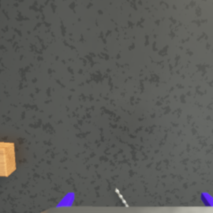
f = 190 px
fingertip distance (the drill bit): 3.6 inches
